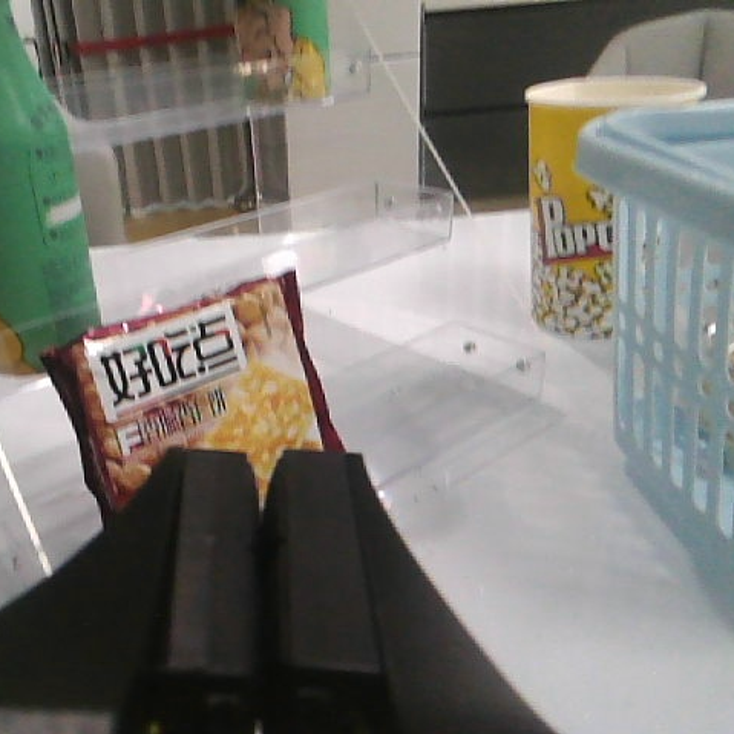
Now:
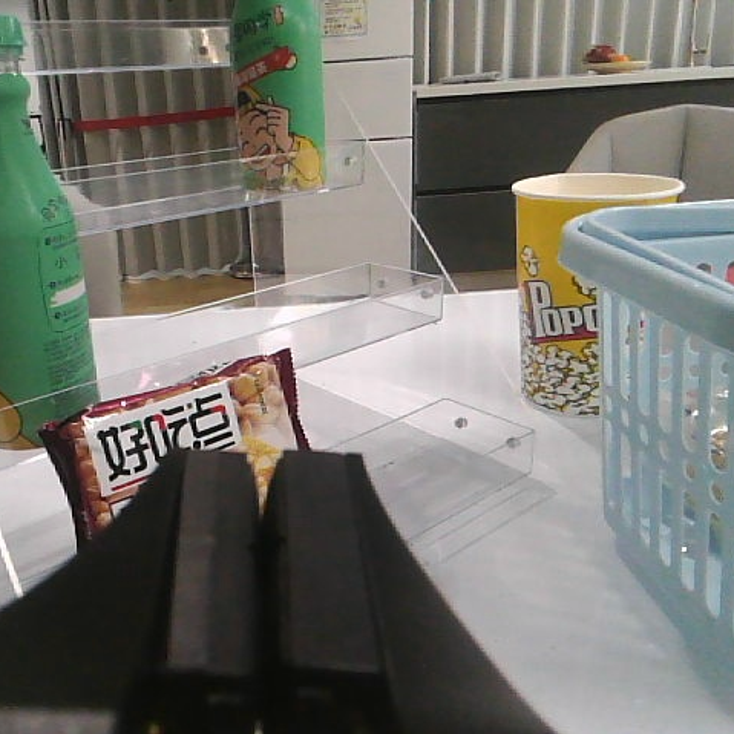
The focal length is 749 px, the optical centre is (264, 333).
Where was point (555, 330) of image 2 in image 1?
[567, 249]
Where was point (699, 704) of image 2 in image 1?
[708, 619]
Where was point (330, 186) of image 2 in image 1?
[334, 94]
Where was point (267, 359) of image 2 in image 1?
[272, 282]
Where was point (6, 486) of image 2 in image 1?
[11, 413]
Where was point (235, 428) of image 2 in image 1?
[239, 352]
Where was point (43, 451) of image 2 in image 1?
[45, 376]
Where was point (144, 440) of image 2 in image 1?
[148, 365]
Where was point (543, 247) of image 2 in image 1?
[556, 159]
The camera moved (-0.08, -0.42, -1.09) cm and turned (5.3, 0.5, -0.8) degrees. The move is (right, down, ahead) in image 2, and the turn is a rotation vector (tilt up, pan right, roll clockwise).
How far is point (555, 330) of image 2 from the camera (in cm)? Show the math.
Match in image 1: (567, 249)
Lens distortion: small
With the camera's turn undone = (567, 249) rotated by (-5.3, -0.5, 0.8) degrees = (558, 323)
Parallax in y = 323 - 330 = -7 px, too small to triangulate
Depth ≈ 58.0 cm
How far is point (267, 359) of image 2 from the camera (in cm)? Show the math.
Match in image 1: (272, 282)
Lens distortion: small
With the camera's turn undone = (272, 282) rotated by (-5.3, -0.5, 0.8) degrees = (266, 351)
Parallax in y = 351 - 359 = -8 px, too small to triangulate
Depth ≈ 41.1 cm
